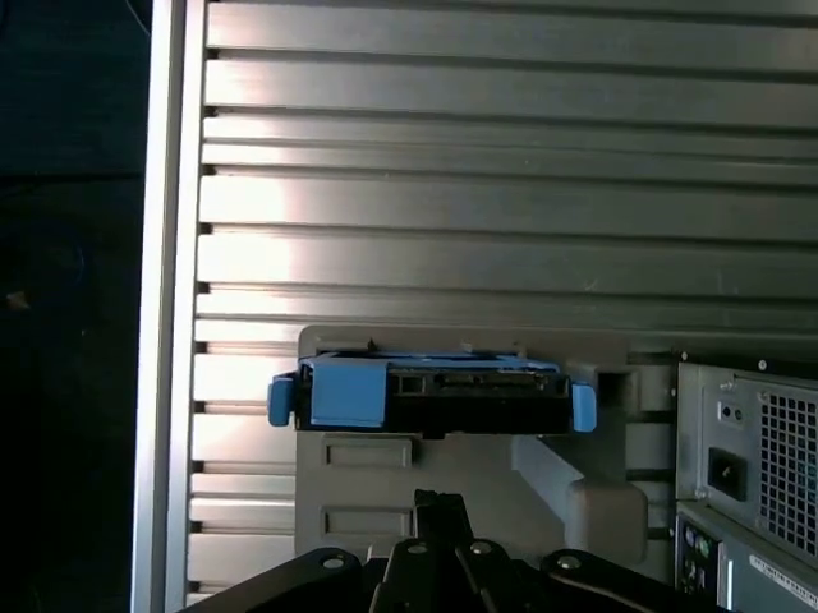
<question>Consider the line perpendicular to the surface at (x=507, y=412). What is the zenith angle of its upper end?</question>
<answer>2°</answer>
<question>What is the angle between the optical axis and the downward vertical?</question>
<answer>2°</answer>
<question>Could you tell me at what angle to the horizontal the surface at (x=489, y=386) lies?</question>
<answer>22°</answer>
